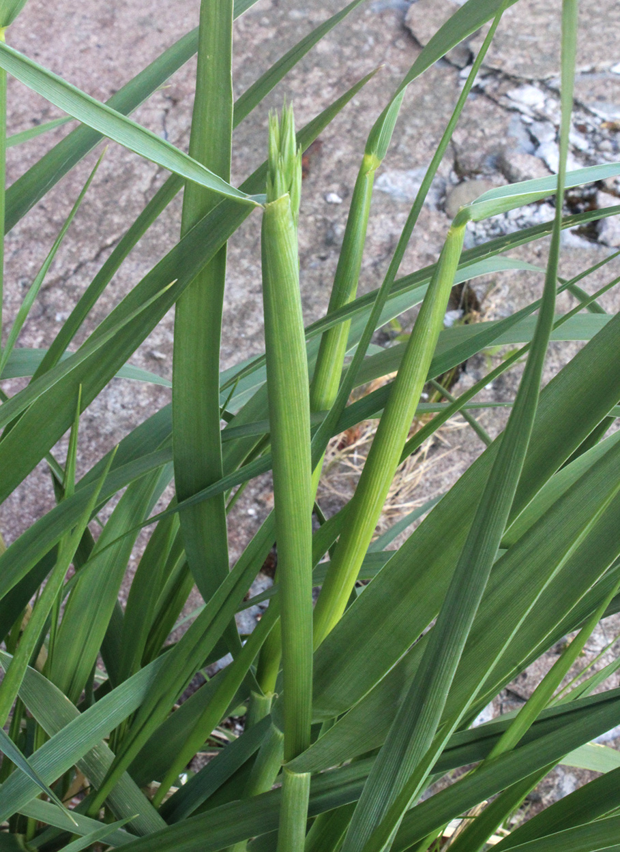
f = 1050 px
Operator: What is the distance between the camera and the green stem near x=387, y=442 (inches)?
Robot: 13.1 in
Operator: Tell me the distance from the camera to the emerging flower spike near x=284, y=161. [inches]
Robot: 10.5 in
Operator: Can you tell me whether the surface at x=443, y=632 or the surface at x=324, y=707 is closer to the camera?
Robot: The surface at x=443, y=632
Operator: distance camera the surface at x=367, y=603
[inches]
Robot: 13.3 in
